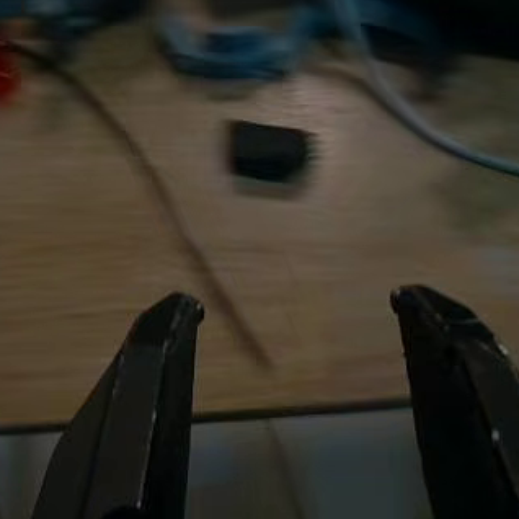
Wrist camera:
For the small black scrap at (268, 150), the width is 2.0 cm.
The actual length of the small black scrap at (268, 150) is close to 3.1 cm.
The depth at the small black scrap at (268, 150) is 23.7 cm.
